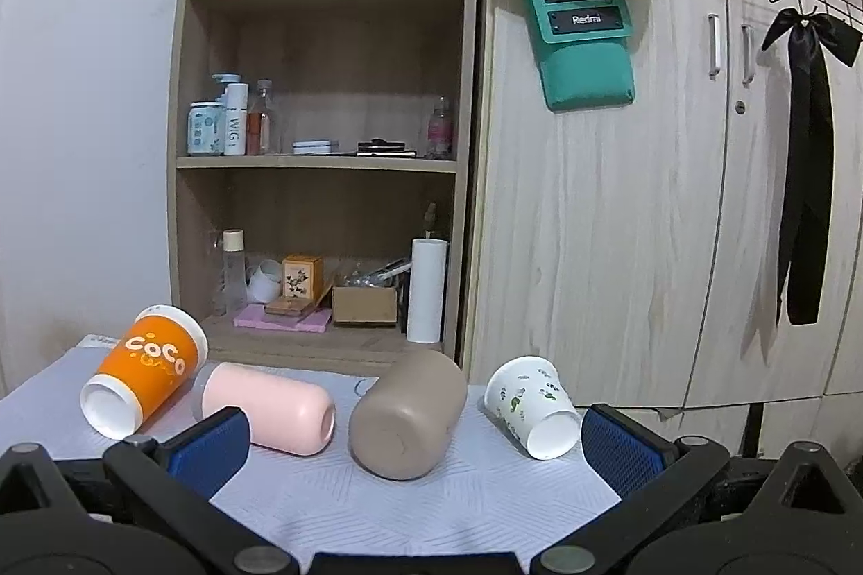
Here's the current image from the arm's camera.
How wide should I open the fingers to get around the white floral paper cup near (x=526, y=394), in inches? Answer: About 2.2 inches.
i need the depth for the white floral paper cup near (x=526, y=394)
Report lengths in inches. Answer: About 16.5 inches.
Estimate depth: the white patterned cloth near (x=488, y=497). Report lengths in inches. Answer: About 13.9 inches.
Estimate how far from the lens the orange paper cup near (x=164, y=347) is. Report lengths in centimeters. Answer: About 42.9 centimeters.
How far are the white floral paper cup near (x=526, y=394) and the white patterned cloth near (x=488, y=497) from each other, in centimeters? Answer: About 10.1 centimeters.
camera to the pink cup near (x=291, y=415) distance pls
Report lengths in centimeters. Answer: About 38.0 centimeters.
